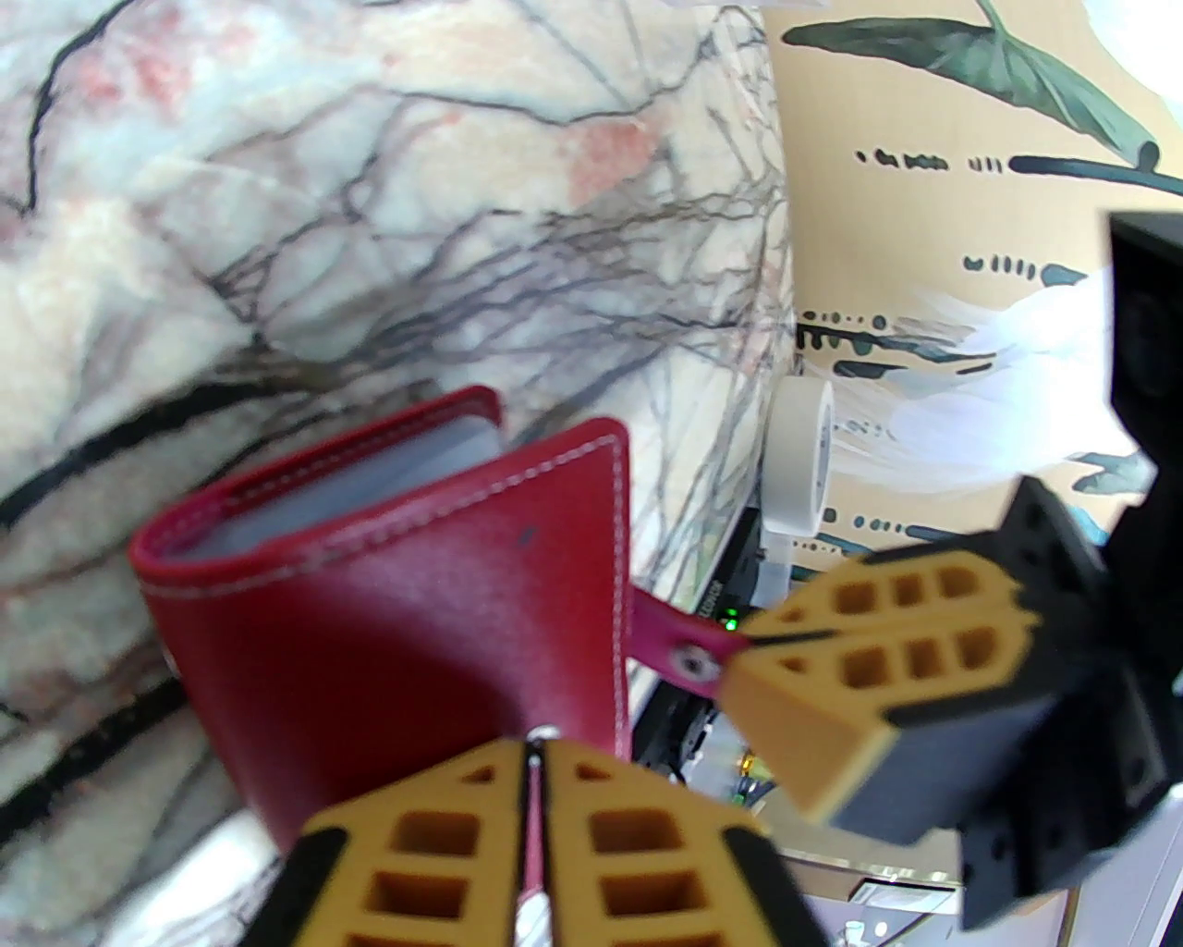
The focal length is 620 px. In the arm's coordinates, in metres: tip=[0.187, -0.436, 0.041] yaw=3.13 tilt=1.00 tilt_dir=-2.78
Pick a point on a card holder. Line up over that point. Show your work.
Card holder: pixel (380, 603)
Going straight down, the gripper lands at: (364, 679)
Gap right in the image ~ -0.020 m (as if seen from straight overhead; perspective puts the point's pixel right of the landing spot)
Gap up in the image ~ 0.031 m
Image right, in the arm's axes = (cos(yaw), sin(yaw)) = (cos(3.13), sin(3.13)) = (-1.000, 0.012)
Image up, in the arm's axes = (-sin(yaw), cos(yaw)) = (-0.012, -1.000)
Move = gap right * image right + gap up * image up = -0.020 * (-1.000, 0.012) + 0.031 * (-0.012, -1.000) = (0.020, -0.031) m
Target = tip + move = (0.187, -0.436) + (0.020, -0.031) = (0.207, -0.467) m
Distance to move = sqrt(0.020**2 + (-0.031)**2) = 0.037 m
Lined up before the move (within 0.02 m)? 0.037 >= 0.02, so no
